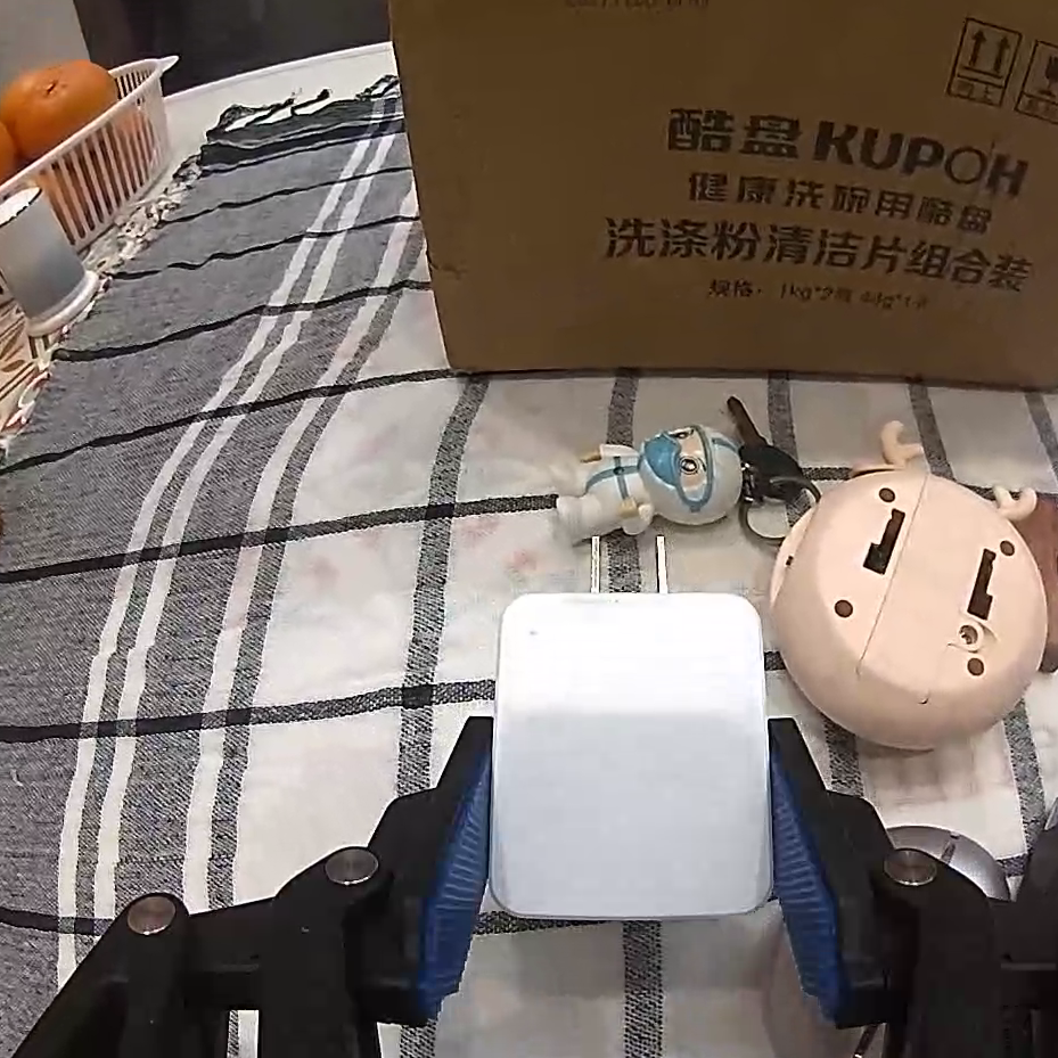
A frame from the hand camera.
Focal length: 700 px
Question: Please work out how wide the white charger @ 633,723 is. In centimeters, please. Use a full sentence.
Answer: From the image, the width of the white charger @ 633,723 is estimated at 4.2 cm.

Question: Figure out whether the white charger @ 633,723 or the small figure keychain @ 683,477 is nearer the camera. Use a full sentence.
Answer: Of the small figure keychain @ 683,477 and the white charger @ 633,723, the camera is closer to the white charger.

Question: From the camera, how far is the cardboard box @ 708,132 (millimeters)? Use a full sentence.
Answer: The camera is separated from the cardboard box @ 708,132 by 147 mm.

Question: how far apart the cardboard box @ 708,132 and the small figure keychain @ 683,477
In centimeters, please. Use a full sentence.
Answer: The distance of the cardboard box @ 708,132 from the small figure keychain @ 683,477 is about 8.8 cm.

